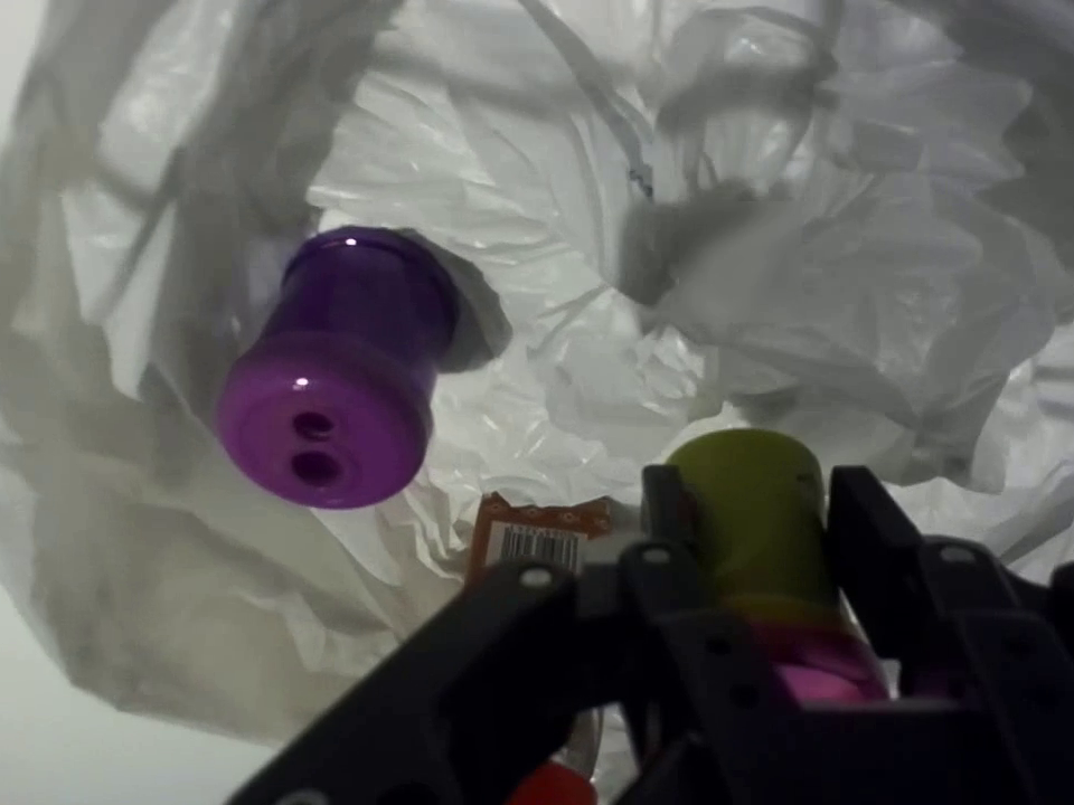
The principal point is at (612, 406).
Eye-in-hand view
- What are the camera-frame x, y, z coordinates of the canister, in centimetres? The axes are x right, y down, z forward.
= (-5.7, -0.8, 17.2)
